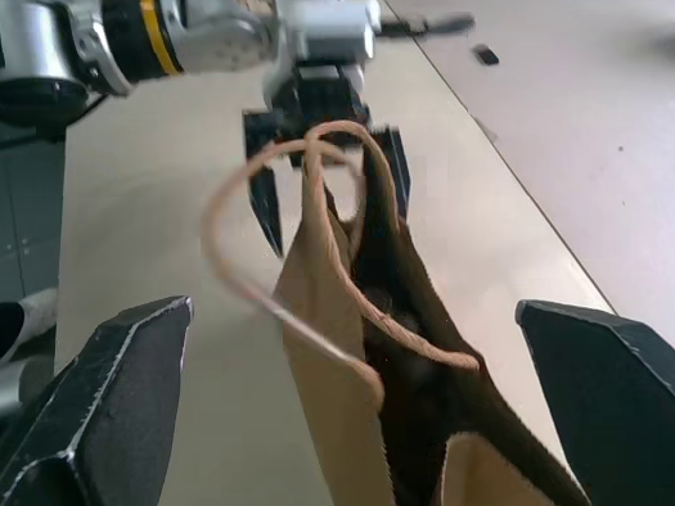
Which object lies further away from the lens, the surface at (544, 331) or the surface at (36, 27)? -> the surface at (36, 27)
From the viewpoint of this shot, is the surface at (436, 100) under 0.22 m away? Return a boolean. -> false
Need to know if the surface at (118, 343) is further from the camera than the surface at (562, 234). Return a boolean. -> false
